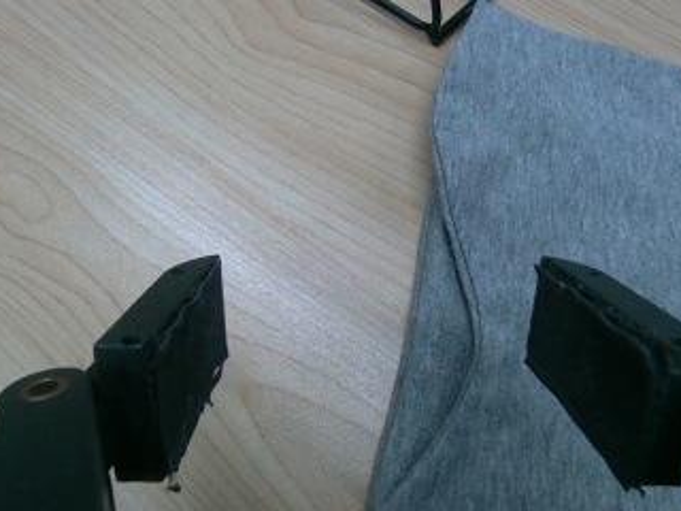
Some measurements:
Operator: Camera-to-grey hem @ <609, 182> range?
[a] 9 centimetres
[b] 5 centimetres
[c] 15 centimetres
[d] 3 centimetres
Robot: c
Operator: How far is the spot at pixel <147, 299> from where the picture was taken?
[a] 8 centimetres
[b] 26 centimetres
[c] 48 centimetres
[d] 14 centimetres
Robot: a
Operator: Answer this for the image: the spot at pixel <609, 490> closer to the camera than the spot at pixel <96, 160>?
[a] No
[b] Yes
Robot: b
Operator: Determine the distance from the spot at pixel <609, 490> to the grey hem @ <609, 182>.
[a] 9 centimetres
[b] 5 centimetres
[c] 19 centimetres
Robot: a
